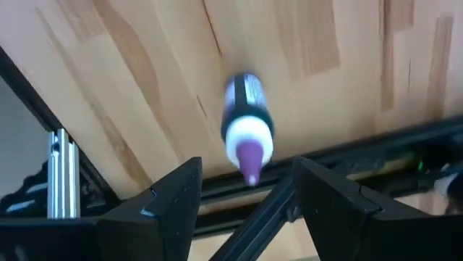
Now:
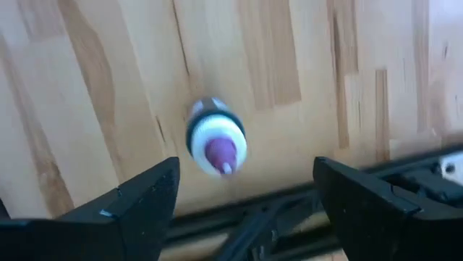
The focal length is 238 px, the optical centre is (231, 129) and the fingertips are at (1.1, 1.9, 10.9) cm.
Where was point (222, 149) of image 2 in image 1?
[249, 159]
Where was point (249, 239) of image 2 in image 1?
[285, 198]
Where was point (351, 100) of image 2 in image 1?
[400, 58]
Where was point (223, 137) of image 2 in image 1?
[252, 141]
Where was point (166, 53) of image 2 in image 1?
[197, 36]
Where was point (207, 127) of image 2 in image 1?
[238, 130]
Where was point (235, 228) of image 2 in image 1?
[276, 185]
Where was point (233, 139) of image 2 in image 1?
[261, 142]
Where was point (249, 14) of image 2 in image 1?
out of view
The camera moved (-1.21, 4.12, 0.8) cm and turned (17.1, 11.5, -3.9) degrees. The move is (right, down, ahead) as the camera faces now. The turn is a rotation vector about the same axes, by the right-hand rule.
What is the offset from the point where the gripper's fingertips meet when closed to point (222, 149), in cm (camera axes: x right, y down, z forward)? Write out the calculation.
Match in image 1: (249, 159)
Lens distortion: small
With the camera's turn undone = (249, 159) rotated by (-17.1, -11.5, 3.9) degrees = (195, 237)
Disparity in y = 237 - 149 = 88 px
Pixels from centre = 237 - 129 = 108 px
Depth = (focal length * move down - pixels from centre * move ahead) / disparity = (238 * 4.12 - 108 * 0.8) / 88 = (980.56 - 86.4) / 88 = 894.16 / 88 = 10.2 cm
Right of the camera = (x - centre x) * depth / focal length = (222 - 231) * 10.2 / 238 = -0.4 cm
Down from the camera = (y - centre y) * depth / focal length = (149 - 129) * 10.2 / 238 = 0.9 cm
From the fingertips = (right, down, depth) - fingertips = (-0.4, 0.9, 10.2) - (1.1, 1.9, 10.9) = (-1.5, -1.0, -0.7) cm
Would the fingertips close on that exact spot? maybe
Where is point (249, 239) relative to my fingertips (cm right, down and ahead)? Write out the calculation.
Match in image 1: (285, 198)
Lens distortion: small
With the camera's turn undone = (285, 198) rotated by (-17.1, -11.5, 3.9) degrees = (232, 285)
Disparity in y = 285 - 239 = 46 px
Pixels from centre = 285 - 129 = 156 px
Depth = (focal length * move down - pixels from centre * move ahead) / disparity = (238 * 4.12 - 156 * 0.8) / 46 = (980.56 - 124.8) / 46 = 855.76 / 46 = 18.6 cm
Right of the camera = (x - centre x) * depth / focal length = (249 - 231) * 18.6 / 238 = 1.4 cm
Down from the camera = (y - centre y) * depth / focal length = (239 - 129) * 18.6 / 238 = 8.6 cm
From the fingertips = (right, down, depth) - fingertips = (1.4, 8.6, 18.6) - (1.1, 1.9, 10.9) = (0.3, 6.7, 7.7) cm
Would the fingertips close on that exact spot? no
